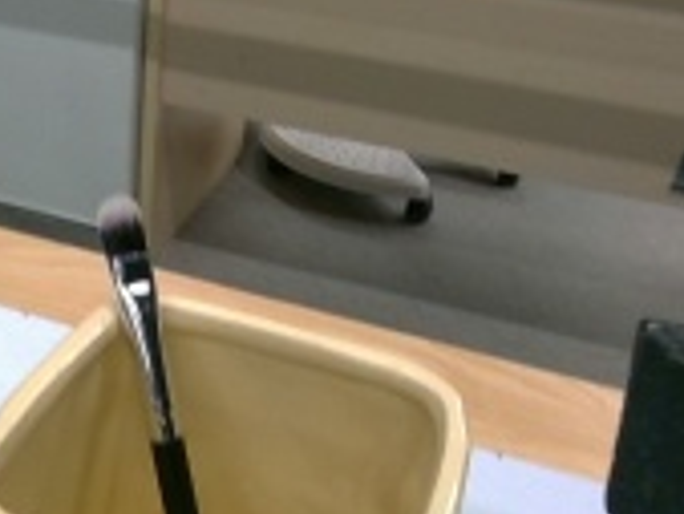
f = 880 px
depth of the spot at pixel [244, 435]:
0.2 metres
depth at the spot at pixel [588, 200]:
2.2 metres
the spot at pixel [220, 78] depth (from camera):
1.4 metres
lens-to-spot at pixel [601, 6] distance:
1.3 metres
